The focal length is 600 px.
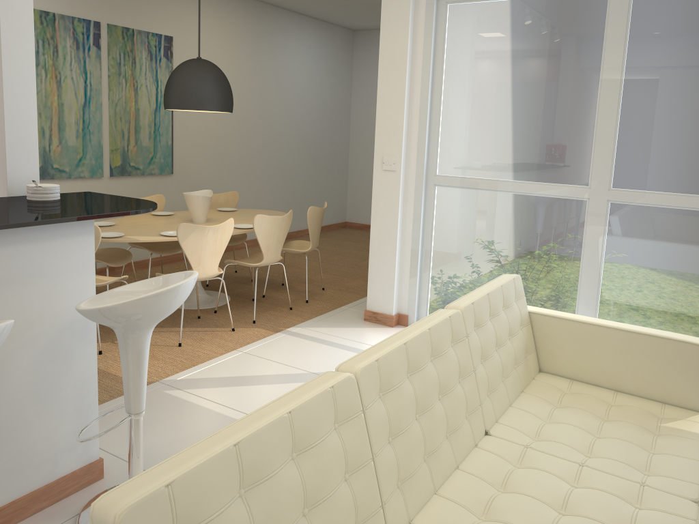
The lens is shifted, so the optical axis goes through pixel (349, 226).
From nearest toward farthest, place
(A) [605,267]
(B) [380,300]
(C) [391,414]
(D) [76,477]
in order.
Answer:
1. (C) [391,414]
2. (D) [76,477]
3. (A) [605,267]
4. (B) [380,300]

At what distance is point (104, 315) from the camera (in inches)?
83.4

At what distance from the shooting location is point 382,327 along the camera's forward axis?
4994 millimetres

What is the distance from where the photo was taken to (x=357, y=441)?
1628 millimetres

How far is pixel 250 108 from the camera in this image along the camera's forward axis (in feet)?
25.7

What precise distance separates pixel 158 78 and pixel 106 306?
495 cm

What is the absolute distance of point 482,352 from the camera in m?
2.45

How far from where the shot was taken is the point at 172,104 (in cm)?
506

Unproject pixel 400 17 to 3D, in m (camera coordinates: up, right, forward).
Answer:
(1.62, 0.39, 4.67)

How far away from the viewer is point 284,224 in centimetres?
513

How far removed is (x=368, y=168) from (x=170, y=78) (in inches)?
199

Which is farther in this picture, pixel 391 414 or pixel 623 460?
pixel 623 460

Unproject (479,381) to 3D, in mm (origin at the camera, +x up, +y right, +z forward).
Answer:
(-607, 508, 2359)

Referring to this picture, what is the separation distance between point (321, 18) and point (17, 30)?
6430 mm

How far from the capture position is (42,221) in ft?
7.28

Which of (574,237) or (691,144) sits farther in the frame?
(574,237)

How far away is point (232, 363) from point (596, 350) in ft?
7.70

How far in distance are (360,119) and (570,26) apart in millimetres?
5785

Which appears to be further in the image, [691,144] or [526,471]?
[691,144]

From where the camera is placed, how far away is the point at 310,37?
8.73 metres

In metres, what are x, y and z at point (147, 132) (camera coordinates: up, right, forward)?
(1.00, -2.16, 6.47)

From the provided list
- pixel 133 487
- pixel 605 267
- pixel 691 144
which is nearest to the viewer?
pixel 133 487

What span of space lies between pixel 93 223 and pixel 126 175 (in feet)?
13.2
